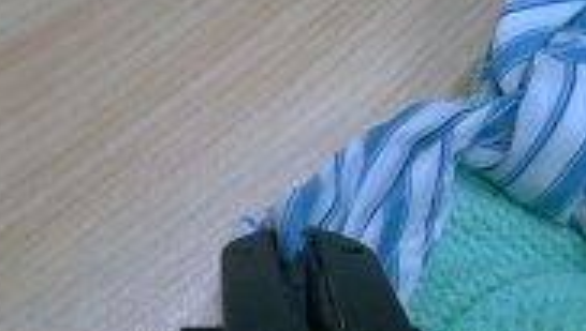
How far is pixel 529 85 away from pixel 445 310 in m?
0.04

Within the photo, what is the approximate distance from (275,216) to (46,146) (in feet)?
0.16

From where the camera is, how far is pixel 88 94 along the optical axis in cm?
13.1

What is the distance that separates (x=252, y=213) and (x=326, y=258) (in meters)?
0.04

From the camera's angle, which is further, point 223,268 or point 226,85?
point 226,85

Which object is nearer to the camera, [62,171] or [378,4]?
[62,171]

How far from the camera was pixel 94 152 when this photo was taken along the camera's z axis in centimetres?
12.6

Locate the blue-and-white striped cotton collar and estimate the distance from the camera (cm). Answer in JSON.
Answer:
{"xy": [568, 139], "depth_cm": 10.6}

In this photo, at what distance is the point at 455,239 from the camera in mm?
106

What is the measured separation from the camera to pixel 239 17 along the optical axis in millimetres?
144

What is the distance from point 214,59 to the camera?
0.455ft

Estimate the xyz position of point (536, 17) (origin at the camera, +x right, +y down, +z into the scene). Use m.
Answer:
(0.036, -0.022, 0.114)

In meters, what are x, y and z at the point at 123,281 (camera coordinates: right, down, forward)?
(-0.029, 0.020, 0.116)

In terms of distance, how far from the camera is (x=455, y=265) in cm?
10.4

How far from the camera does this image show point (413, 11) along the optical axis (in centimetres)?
15.1

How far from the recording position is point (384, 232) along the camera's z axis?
0.327 ft

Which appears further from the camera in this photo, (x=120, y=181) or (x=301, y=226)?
(x=120, y=181)
